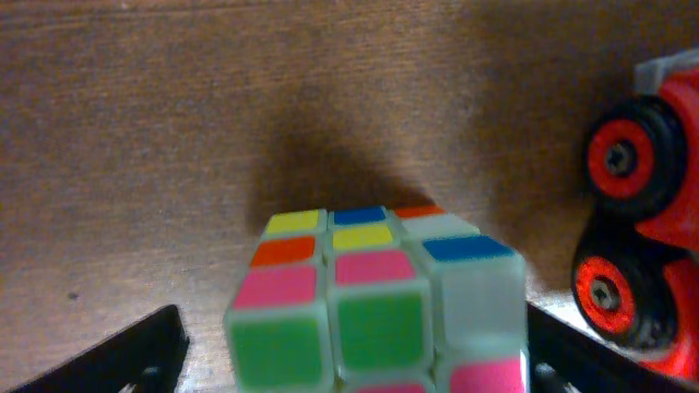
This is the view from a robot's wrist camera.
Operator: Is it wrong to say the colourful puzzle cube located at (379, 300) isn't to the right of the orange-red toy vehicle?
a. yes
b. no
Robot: b
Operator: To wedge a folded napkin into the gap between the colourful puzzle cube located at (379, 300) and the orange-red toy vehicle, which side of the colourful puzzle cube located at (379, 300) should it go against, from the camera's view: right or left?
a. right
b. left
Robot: a
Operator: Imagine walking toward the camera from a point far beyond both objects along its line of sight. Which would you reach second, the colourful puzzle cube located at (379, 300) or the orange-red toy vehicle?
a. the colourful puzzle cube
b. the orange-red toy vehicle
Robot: a
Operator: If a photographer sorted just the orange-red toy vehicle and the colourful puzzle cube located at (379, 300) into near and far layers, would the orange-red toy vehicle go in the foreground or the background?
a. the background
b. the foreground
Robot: a
